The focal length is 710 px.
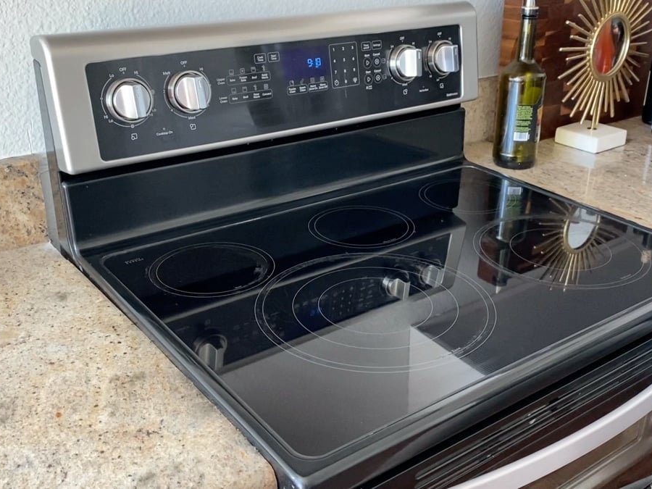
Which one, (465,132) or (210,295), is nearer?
(210,295)

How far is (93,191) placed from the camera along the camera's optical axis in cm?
90

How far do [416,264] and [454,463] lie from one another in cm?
32

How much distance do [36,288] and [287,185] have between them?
38 cm

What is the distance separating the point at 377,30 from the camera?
1037 millimetres

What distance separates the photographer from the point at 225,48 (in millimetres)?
924

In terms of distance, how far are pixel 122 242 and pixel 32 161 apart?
0.15m

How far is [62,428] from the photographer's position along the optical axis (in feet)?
2.01

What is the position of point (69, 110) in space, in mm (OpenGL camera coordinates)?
(-297, 155, -839)

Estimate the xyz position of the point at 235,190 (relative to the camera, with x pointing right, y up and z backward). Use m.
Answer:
(-0.13, 0.08, -1.01)

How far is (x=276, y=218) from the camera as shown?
3.40ft

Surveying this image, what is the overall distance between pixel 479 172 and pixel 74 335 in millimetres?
738

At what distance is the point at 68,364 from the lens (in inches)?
27.7

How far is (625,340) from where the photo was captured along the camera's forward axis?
2.47 ft

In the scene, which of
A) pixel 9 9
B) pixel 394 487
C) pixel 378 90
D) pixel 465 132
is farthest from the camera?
pixel 465 132

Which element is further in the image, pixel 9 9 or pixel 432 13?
pixel 432 13

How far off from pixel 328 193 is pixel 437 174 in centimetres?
21

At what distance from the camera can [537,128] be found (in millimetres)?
1191

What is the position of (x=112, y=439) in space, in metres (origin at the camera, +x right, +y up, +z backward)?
(-0.18, -0.16, -0.60)

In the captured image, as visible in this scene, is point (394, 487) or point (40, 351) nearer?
point (394, 487)

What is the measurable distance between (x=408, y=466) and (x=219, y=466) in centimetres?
16

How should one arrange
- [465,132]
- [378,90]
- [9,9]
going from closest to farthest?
[9,9]
[378,90]
[465,132]

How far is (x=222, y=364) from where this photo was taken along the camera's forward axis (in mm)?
689
